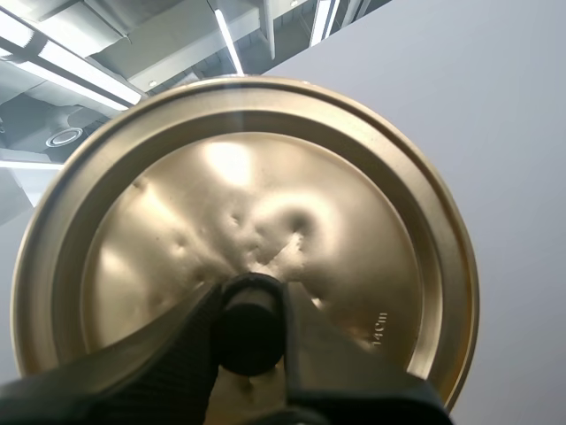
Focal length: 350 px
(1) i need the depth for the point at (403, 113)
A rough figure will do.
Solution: 31 cm
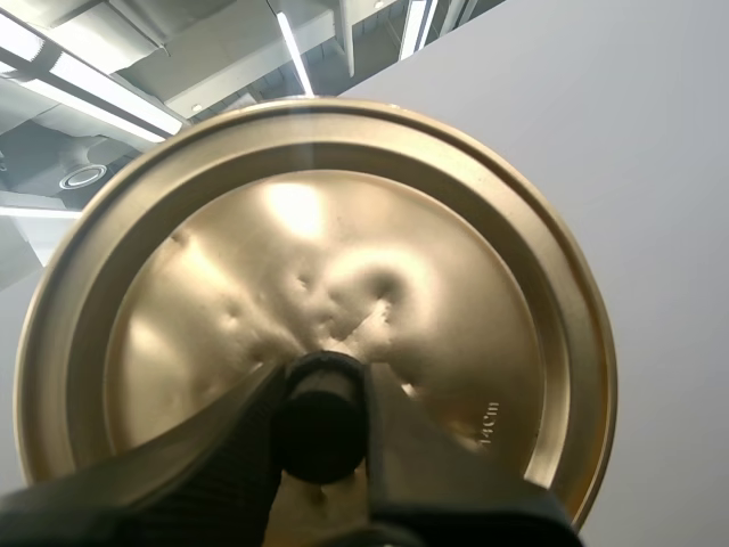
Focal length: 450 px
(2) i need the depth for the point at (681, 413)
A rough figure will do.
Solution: 34 cm
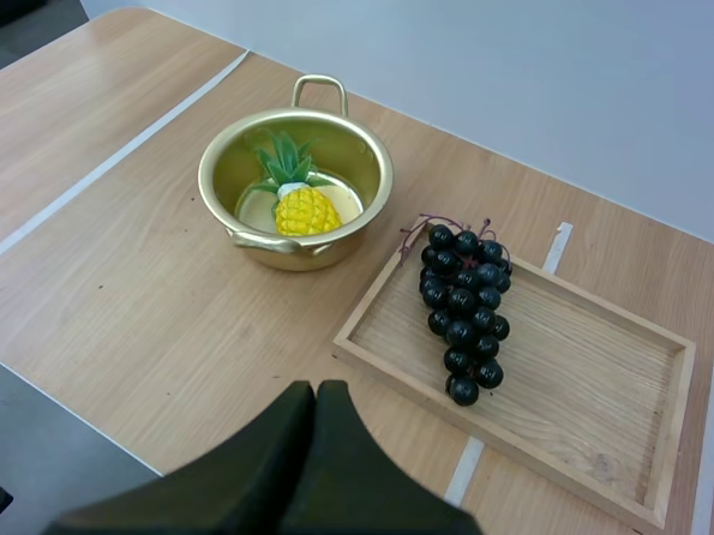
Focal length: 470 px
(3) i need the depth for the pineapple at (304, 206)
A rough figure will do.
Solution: 40 cm
